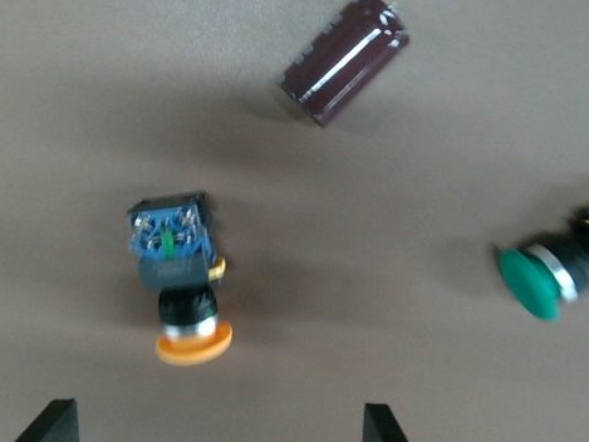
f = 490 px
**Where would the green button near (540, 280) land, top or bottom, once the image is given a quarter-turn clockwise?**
Bottom

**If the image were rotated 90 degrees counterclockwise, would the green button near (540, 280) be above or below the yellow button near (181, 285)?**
Above

